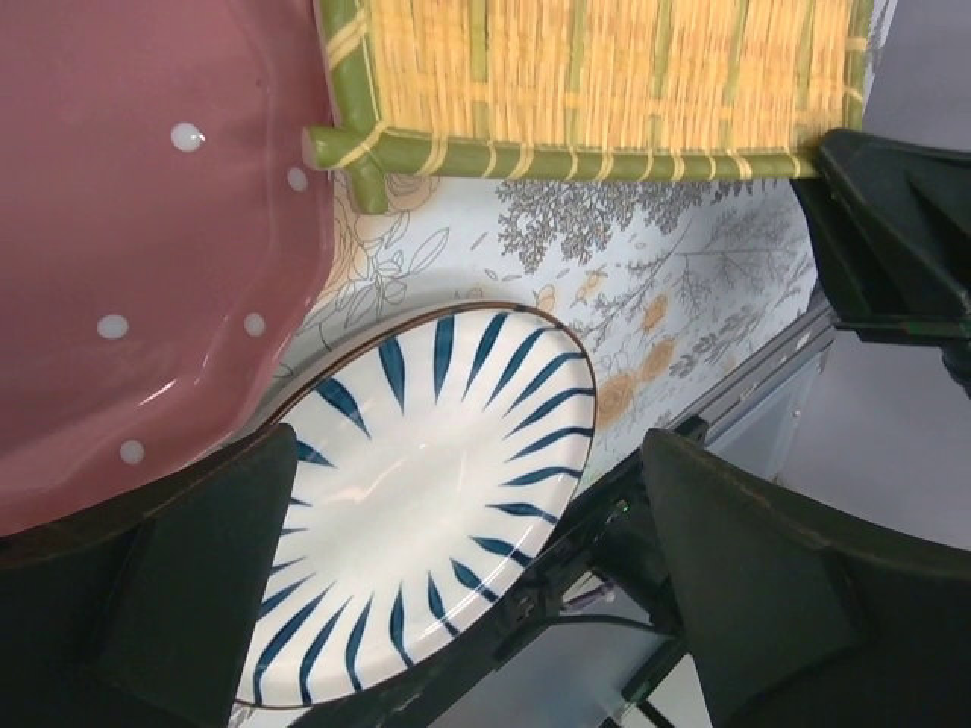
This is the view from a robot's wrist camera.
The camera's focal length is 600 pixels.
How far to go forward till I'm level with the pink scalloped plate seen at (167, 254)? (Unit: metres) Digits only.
0.033
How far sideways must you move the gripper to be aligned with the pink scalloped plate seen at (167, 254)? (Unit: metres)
left 0.075
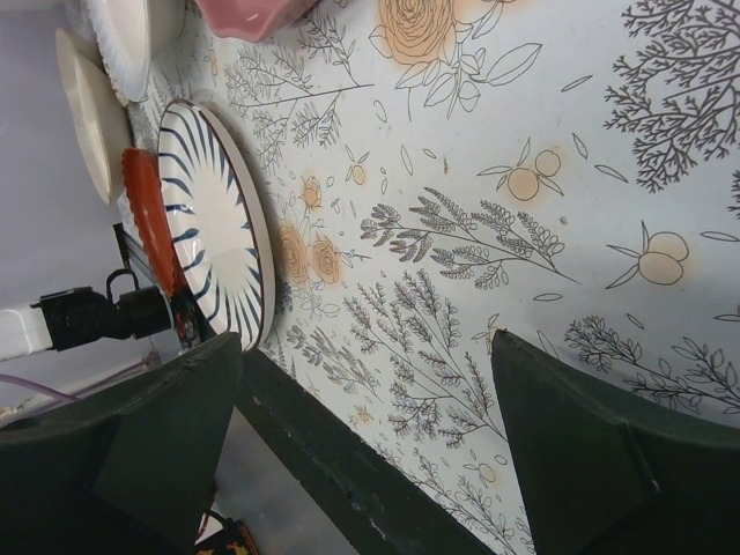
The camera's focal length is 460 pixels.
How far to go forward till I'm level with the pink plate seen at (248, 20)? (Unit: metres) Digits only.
0.162
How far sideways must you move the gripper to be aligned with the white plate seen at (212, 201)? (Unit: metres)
left 0.126
